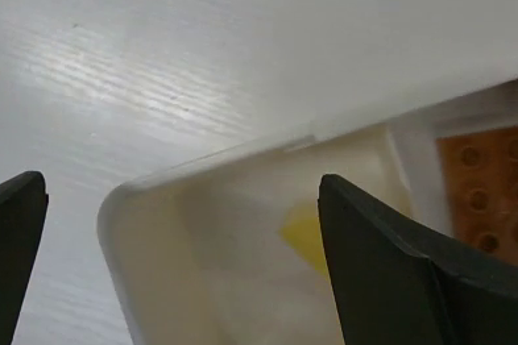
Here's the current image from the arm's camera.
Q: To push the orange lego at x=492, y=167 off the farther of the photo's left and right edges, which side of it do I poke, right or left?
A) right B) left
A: A
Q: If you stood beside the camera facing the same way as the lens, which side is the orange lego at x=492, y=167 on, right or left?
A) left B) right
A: B
